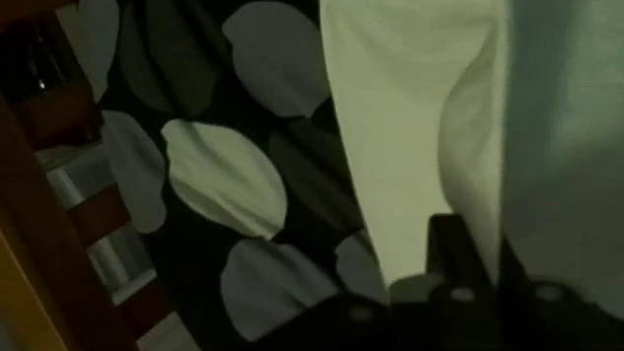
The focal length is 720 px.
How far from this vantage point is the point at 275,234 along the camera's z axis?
1.806 ft

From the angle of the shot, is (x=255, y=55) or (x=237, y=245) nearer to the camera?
(x=255, y=55)

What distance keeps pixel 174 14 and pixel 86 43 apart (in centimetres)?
13.6

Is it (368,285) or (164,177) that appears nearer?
(368,285)

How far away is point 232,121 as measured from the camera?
535mm

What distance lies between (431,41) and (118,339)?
1.673 ft

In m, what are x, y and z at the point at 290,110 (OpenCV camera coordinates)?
(-0.015, -0.045, 0.511)

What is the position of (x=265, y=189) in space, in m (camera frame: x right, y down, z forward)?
(-0.034, 0.011, 0.538)

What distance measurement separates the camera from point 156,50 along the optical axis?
57.1cm

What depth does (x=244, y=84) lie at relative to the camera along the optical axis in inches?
20.90

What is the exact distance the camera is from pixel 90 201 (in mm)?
660

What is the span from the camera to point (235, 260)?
0.562m

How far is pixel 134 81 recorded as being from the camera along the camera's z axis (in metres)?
0.575

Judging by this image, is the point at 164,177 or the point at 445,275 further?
the point at 164,177

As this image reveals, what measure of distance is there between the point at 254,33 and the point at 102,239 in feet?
0.881

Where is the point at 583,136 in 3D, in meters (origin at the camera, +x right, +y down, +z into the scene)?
(0.073, -0.011, 0.194)

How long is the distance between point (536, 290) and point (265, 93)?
40.5cm

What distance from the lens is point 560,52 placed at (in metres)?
0.198

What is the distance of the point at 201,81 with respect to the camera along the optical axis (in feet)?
1.784

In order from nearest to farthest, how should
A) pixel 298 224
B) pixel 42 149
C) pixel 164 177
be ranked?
pixel 298 224 → pixel 164 177 → pixel 42 149

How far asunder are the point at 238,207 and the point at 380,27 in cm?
33.5

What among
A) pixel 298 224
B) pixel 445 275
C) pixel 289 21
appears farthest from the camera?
pixel 298 224

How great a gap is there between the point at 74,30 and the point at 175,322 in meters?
0.288
